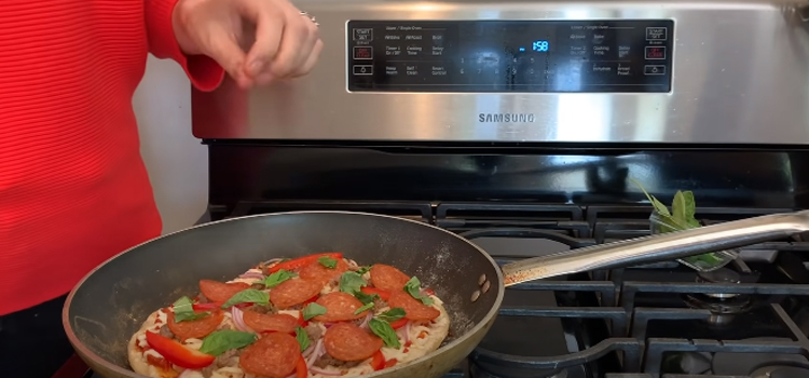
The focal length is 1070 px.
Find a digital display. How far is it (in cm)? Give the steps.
Position in the image: (509, 55)
Endpoints: (347, 62), (671, 58)
Apparent span = sqrt((671 - 347)^2 + (62 - 58)^2) = 324 px
True span ≈ 32.6 cm
Depth = focal length * true span / apparent span = 1070 * 32.6 / 324 = 107.7 cm
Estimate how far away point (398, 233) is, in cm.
100.4
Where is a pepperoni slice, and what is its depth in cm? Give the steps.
Position in the image: (351, 342)
Endpoints: (323, 339), (381, 347)
Apparent span = sqrt((381 - 323)^2 + (347 - 339)^2) = 59 px
True span ≈ 4.7 cm
Depth = focal length * true span / apparent span = 1070 * 4.7 / 59 = 85.2 cm
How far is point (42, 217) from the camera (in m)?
0.958
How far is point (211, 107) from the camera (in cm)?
111.2
